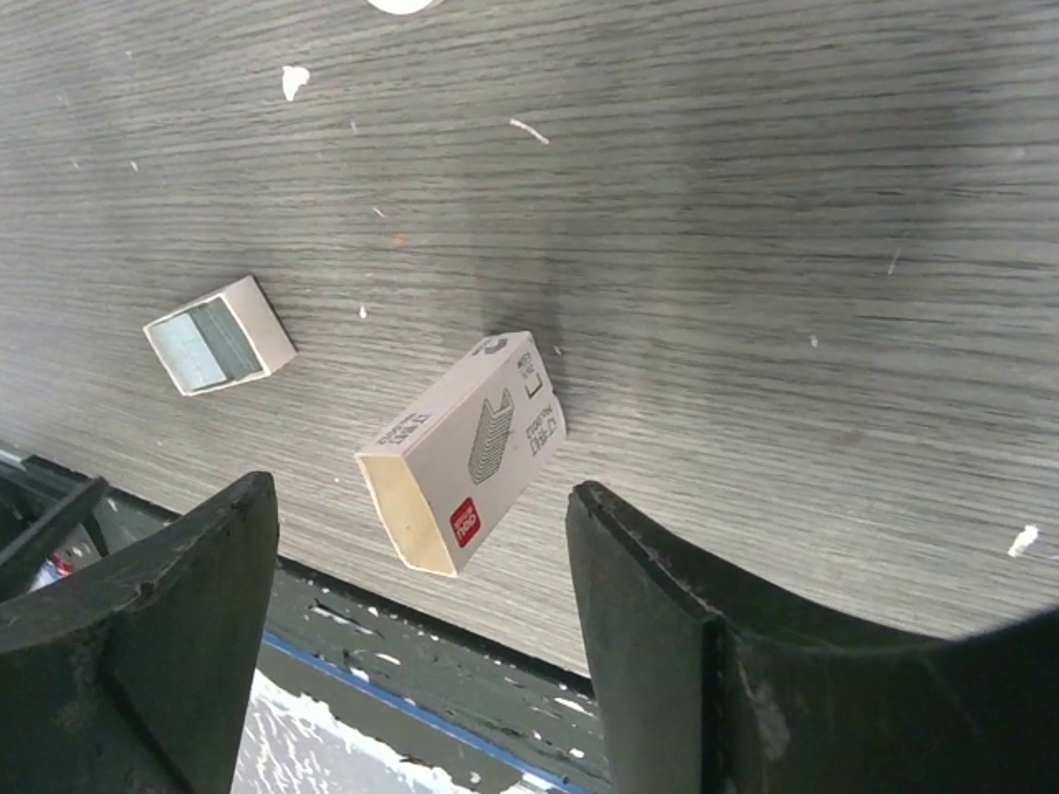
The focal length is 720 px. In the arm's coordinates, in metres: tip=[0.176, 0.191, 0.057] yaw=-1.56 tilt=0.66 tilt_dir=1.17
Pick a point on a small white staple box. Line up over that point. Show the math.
Small white staple box: pixel (450, 463)
Spot straight below the gripper: (420, 492)
Error right in the image ~ 0.003 m
Error up in the image ~ 0.005 m
Image right, in the arm's axes = (cos(yaw), sin(yaw)) = (cos(-1.56), sin(-1.56)) = (0.011, -1.000)
Image up, in the arm's axes = (-sin(yaw), cos(yaw)) = (1.000, 0.011)
Move = error right * image right + error up * image up = 0.003 * (0.011, -1.000) + 0.005 * (1.000, 0.011) = (0.005, -0.003) m
Goal = tip + move = (0.176, 0.191) + (0.005, -0.003) = (0.181, 0.188) m
Length of the move = sqrt(0.005**2 + (-0.003)**2) = 0.006 m
Lined up before moving (within 0.02 m)? 0.006 < 0.02, so yes
